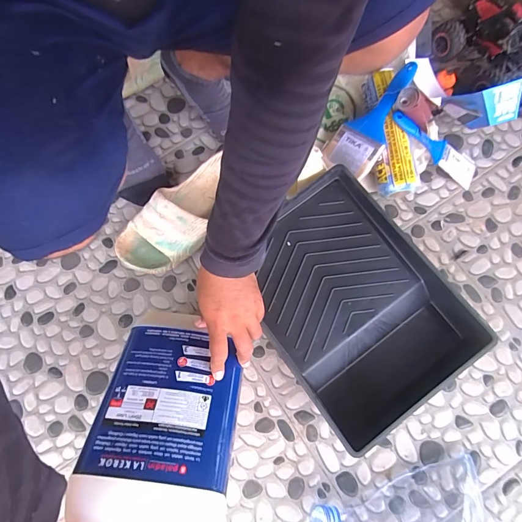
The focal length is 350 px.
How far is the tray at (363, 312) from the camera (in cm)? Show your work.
Opposite edges: (280, 214), (432, 397)
Actual size across the view ≈ 39.5 cm
Apparent size = sqrt((432 - 280)^2 + (397 - 214)^2) = 238 px
Distance = focal length * actual size / apparent size = 350 * 39.5 / 238 = 58.1 cm
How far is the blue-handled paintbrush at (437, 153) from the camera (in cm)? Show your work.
Opposite edges: (393, 113), (472, 179)
Actual size across the view ≈ 18.7 cm
Apparent size = sqrt((472 - 393)^2 + (179 - 113)^2) = 103 px
Distance = focal length * actual size / apparent size = 350 * 18.7 / 103 = 63.5 cm
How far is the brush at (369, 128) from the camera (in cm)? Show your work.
Opposite edges: (412, 61), (329, 167)
Actual size across the view ≈ 23.6 cm
Apparent size = sqrt((412 - 329)^2 + (167 - 61)^2) = 135 px
Distance = focal length * actual size / apparent size = 350 * 23.6 / 135 = 61.2 cm
